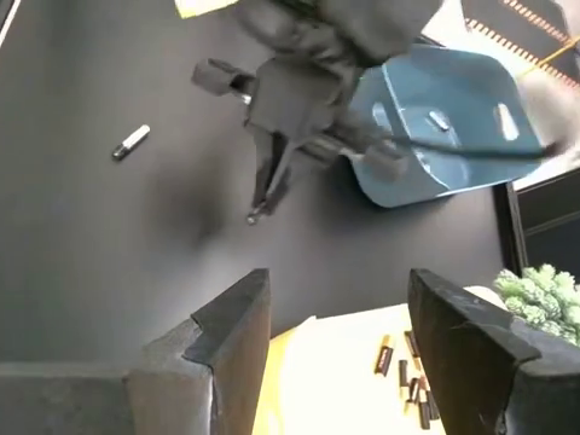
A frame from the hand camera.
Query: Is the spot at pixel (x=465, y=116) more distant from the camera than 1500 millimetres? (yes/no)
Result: No
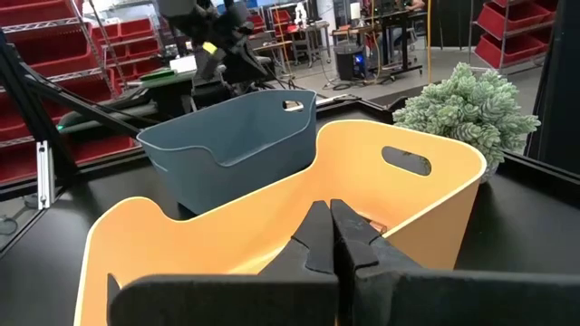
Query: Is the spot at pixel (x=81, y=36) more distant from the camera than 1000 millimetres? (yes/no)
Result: Yes
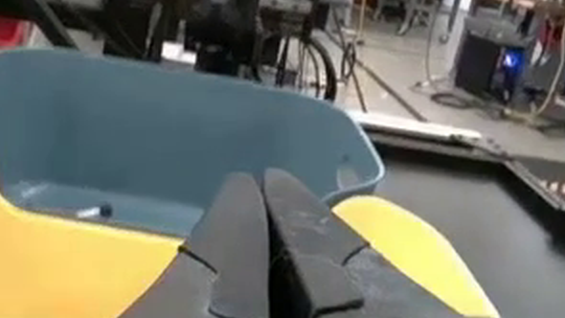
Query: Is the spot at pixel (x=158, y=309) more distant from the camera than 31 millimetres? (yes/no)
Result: Yes
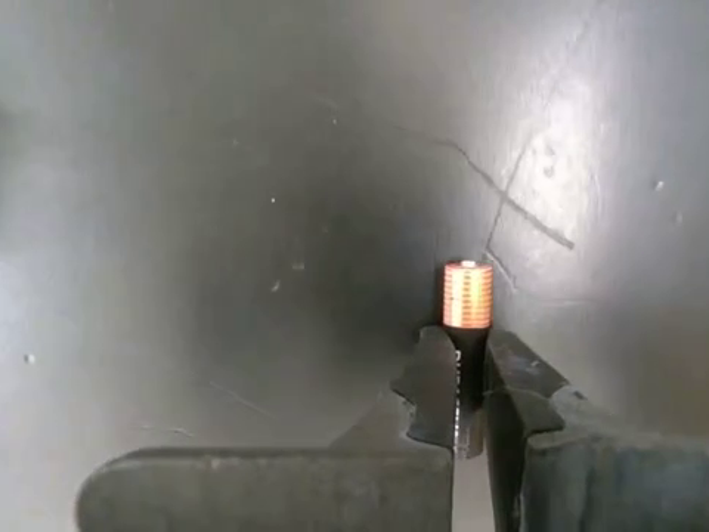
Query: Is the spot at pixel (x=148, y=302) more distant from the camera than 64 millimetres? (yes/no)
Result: Yes
